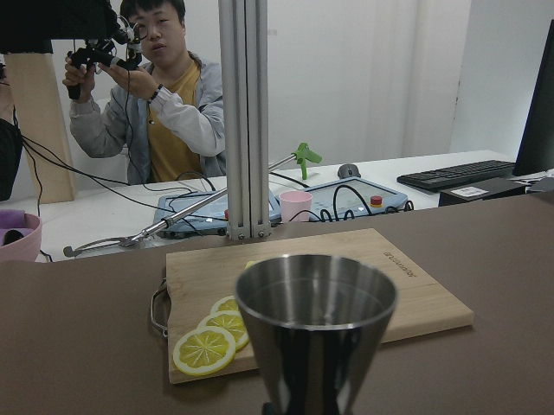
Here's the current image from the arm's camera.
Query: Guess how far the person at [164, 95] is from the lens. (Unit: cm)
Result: Approximately 109.3 centimeters.
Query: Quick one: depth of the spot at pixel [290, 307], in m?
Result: Approximately 0.173 meters.
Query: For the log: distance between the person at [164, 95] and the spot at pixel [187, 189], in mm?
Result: Approximately 281 millimeters.
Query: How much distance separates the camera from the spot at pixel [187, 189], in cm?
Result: Approximately 121.6 centimeters.
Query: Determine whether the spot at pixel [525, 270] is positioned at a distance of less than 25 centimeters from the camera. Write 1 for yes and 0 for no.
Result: 0
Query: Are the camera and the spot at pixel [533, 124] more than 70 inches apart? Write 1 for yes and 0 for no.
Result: 0
